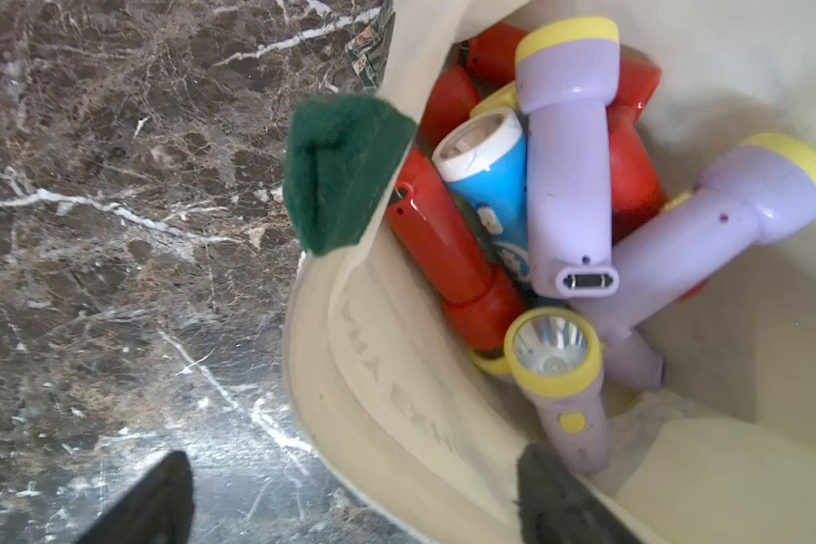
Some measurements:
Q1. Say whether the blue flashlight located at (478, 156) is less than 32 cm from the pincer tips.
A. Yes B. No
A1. A

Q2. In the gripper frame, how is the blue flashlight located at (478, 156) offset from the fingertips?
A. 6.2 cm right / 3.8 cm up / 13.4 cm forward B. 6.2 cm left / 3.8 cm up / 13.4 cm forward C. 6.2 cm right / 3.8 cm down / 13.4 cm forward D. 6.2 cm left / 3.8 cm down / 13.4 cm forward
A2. A

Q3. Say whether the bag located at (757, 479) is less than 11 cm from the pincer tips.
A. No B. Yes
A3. A

